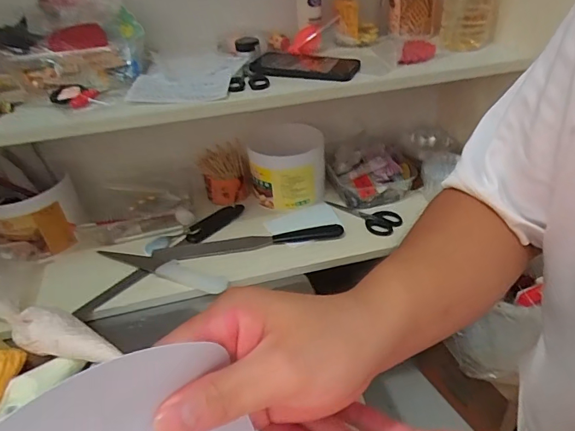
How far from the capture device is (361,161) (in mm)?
866

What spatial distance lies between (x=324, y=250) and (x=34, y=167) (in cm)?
50.8

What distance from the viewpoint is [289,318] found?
0.621 ft

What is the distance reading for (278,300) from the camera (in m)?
0.200

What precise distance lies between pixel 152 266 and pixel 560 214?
0.579 m

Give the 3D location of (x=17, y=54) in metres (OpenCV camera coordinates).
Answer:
(-0.355, -0.212, 0.578)

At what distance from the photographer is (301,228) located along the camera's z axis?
72.8cm

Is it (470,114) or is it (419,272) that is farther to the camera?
(470,114)

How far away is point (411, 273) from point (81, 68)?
1.791 ft

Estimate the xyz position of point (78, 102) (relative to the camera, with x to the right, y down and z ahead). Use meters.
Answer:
(-0.260, -0.141, 0.543)

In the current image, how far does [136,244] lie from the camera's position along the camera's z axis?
2.483 feet

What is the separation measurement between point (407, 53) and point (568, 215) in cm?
46.9

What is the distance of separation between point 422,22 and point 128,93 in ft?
1.639

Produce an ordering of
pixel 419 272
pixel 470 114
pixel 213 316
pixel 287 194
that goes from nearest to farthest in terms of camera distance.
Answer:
pixel 213 316 < pixel 419 272 < pixel 287 194 < pixel 470 114

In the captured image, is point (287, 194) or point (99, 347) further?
point (287, 194)

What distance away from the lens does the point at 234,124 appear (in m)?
0.780

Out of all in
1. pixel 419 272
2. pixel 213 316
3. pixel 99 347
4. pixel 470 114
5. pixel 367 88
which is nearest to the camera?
pixel 213 316

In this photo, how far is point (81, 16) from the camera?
61.0cm

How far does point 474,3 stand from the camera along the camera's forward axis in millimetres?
634

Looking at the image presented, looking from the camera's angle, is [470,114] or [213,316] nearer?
[213,316]

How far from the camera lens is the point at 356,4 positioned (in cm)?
67.1

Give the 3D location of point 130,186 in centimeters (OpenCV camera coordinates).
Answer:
(-29.6, -5.4, 81.7)

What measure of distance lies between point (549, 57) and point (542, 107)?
0.030 m
